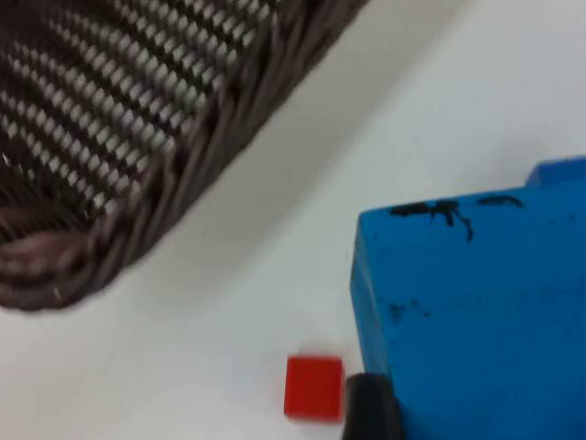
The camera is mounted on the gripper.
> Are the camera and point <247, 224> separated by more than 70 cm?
No
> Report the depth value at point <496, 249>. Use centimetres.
Estimated at 11.4 cm.
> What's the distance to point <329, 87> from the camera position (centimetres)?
42.8 cm from the camera.
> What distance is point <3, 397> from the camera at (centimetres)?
Roughly 36.0 cm.
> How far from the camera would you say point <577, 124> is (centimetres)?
That's 40.2 cm.
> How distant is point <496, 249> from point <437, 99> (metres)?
I get 0.320 m.
